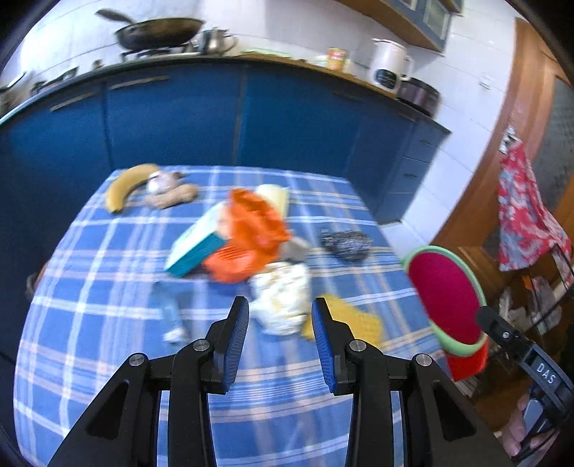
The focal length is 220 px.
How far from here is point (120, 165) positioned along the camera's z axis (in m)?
0.47

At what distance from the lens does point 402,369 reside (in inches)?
2.61

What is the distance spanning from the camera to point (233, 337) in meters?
0.09

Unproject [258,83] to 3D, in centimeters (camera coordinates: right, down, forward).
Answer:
(-6.4, -44.3, 48.8)

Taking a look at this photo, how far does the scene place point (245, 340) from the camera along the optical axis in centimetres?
20.0

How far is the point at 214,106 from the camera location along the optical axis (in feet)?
1.60

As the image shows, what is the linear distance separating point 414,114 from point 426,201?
0.66m

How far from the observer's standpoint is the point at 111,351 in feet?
0.49

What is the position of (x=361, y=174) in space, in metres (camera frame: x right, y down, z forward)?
(0.362, -0.327, 0.931)

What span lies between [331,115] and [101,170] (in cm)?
74.4

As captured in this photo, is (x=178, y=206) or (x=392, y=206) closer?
(x=178, y=206)

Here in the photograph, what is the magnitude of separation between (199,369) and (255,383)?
0.13 meters

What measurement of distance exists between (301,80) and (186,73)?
0.33 meters

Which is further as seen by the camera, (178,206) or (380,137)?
(380,137)

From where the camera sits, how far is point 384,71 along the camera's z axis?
2.265 feet

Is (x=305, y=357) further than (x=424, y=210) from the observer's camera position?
No

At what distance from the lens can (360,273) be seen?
291 millimetres

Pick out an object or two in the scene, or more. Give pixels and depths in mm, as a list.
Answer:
- counter [108, 323]: 170 mm
